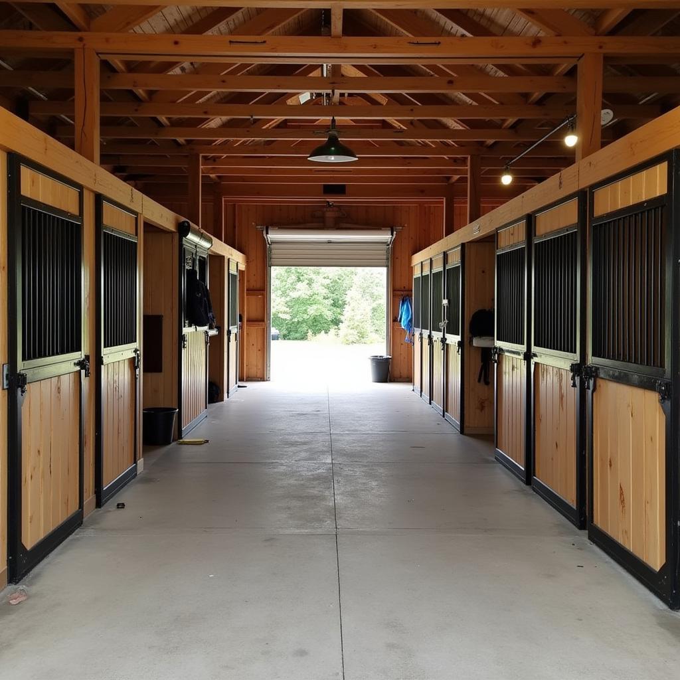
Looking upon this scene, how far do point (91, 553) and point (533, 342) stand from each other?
340cm

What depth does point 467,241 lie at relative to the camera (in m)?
7.48

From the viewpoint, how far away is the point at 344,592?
3229 mm

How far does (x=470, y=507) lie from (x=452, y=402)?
367 centimetres

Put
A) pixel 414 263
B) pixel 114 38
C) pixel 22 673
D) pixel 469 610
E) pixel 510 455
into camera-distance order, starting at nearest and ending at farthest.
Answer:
1. pixel 22 673
2. pixel 469 610
3. pixel 114 38
4. pixel 510 455
5. pixel 414 263

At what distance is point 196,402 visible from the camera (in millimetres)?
8164

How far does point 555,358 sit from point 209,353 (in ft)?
21.9

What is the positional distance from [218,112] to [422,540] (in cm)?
490

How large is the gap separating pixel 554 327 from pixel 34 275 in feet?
10.9

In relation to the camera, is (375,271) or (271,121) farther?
(375,271)

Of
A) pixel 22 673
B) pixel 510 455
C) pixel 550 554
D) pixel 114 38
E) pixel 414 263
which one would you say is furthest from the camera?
pixel 414 263

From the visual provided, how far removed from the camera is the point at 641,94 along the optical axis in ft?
23.6

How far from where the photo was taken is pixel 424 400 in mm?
10461

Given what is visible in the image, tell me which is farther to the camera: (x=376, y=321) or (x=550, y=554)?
(x=376, y=321)

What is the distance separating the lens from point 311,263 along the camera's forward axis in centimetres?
1340

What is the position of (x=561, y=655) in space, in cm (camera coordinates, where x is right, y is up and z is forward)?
(85, -122, 265)

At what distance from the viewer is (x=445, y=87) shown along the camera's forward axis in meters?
6.00

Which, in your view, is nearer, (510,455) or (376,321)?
(510,455)

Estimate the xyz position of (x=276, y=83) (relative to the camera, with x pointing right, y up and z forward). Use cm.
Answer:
(-56, 228, 609)

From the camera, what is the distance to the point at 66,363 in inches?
159

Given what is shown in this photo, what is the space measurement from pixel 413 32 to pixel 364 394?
622 centimetres

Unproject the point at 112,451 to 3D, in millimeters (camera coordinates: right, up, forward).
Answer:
(-1654, -814, 4992)

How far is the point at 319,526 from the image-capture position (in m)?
4.24
